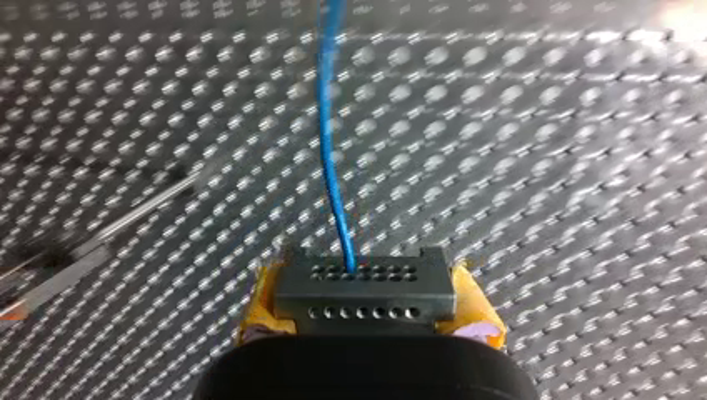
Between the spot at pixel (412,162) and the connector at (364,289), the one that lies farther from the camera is the spot at pixel (412,162).
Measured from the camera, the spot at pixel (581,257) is 29 centimeters away.
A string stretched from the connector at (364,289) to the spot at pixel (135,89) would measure 26 centimeters.
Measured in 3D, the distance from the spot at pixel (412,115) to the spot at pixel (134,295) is 25 centimeters.
